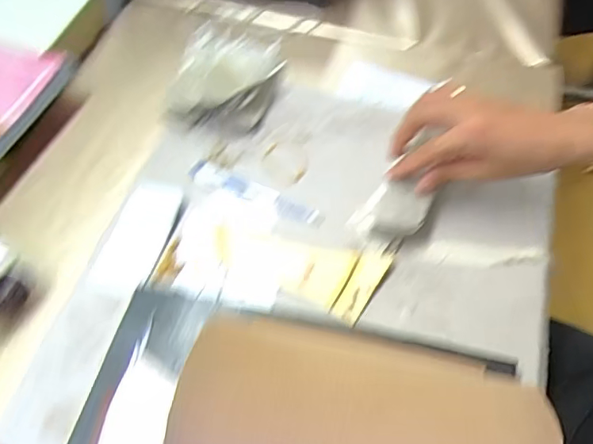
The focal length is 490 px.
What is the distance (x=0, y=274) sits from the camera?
1.251ft

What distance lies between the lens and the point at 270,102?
510 mm

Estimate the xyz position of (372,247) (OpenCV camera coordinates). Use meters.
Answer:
(0.066, 0.023, 0.432)

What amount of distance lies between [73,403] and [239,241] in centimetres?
18.6

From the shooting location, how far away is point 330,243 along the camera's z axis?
44.3 cm

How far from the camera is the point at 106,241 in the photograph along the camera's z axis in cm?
44.7

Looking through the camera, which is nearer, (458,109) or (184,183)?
(458,109)

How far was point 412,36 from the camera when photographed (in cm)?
58.7

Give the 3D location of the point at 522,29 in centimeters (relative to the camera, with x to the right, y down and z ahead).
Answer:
(32.9, -28.1, 71.9)

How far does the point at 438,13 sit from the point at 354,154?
1.089ft

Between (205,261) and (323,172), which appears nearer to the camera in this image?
(205,261)

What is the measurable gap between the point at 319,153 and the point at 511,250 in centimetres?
19.9

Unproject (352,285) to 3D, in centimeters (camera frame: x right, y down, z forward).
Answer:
(4.8, 5.4, 42.0)

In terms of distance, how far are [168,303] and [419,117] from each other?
258 millimetres

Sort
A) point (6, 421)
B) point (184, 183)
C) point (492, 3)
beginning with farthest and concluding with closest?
point (492, 3) > point (184, 183) > point (6, 421)

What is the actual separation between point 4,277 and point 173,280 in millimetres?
128

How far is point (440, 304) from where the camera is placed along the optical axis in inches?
16.23

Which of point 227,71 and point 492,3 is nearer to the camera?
point 227,71

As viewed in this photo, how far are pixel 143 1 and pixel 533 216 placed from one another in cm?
52.8

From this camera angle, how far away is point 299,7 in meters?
0.604

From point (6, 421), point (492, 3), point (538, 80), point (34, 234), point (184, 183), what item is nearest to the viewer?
point (6, 421)

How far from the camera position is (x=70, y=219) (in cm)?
46.4

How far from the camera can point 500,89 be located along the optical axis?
0.537 meters
